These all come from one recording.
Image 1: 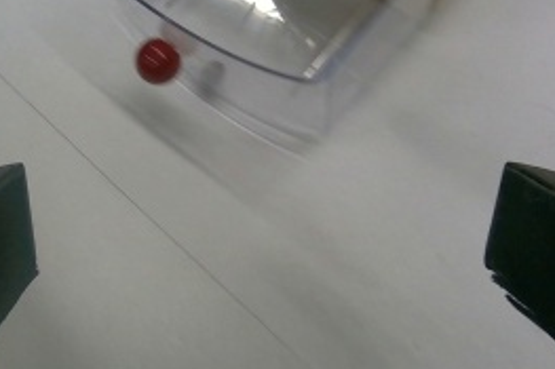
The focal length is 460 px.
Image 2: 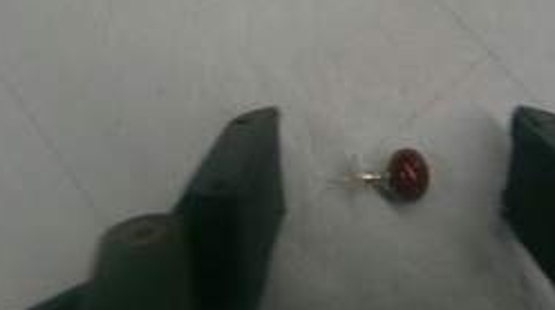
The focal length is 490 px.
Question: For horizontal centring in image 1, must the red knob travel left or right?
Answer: right

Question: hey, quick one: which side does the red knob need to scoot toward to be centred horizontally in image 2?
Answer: left

